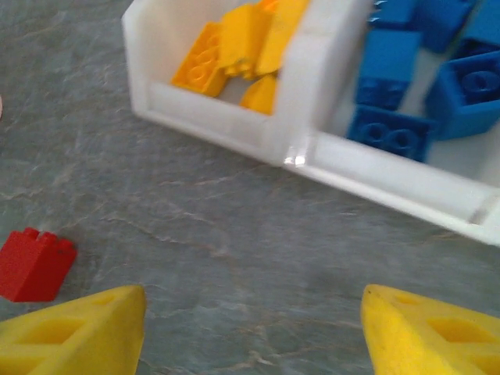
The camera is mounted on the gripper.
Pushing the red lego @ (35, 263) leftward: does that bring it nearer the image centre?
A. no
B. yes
A. no
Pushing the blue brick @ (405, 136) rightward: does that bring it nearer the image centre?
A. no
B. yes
A. no
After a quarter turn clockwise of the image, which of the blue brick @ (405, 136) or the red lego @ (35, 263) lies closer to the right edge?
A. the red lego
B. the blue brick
B. the blue brick
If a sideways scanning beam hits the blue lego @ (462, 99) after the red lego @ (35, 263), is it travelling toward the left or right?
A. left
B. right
B. right
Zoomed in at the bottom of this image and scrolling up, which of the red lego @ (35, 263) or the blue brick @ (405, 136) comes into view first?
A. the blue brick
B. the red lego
B. the red lego
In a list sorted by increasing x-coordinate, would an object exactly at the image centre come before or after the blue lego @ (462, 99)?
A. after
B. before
B. before
